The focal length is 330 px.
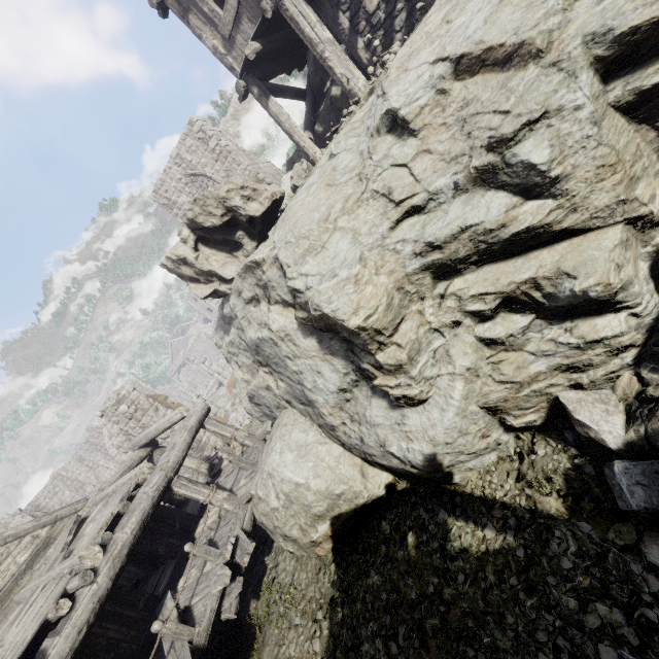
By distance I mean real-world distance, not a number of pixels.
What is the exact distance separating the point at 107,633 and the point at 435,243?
10.7 metres

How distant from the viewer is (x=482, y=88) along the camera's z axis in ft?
14.2

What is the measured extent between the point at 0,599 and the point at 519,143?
40.9 ft

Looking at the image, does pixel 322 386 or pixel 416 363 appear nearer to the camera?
pixel 416 363

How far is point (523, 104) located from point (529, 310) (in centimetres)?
257

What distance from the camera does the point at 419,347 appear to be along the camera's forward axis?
5.23 metres

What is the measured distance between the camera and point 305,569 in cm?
811

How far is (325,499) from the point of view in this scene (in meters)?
7.23

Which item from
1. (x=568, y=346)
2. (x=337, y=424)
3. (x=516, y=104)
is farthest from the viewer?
(x=337, y=424)

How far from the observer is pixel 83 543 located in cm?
717

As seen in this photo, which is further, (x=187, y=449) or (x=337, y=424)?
(x=187, y=449)

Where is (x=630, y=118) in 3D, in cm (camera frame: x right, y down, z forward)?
(359, -251, 392)

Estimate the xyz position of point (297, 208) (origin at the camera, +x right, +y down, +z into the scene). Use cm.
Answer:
(-65, -241, 657)

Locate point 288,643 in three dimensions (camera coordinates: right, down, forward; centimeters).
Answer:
(-89, 687, 722)

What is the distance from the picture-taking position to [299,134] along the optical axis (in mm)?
9992

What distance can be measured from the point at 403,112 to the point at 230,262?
5.57 meters

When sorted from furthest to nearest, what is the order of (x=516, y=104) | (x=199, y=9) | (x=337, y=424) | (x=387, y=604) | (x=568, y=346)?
(x=199, y=9) → (x=337, y=424) → (x=387, y=604) → (x=568, y=346) → (x=516, y=104)

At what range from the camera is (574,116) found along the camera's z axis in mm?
3766

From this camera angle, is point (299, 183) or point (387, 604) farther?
point (299, 183)

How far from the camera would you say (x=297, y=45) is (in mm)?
11414

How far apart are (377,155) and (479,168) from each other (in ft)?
6.00

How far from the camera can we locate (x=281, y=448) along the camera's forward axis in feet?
26.9

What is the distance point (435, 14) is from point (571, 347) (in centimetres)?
562
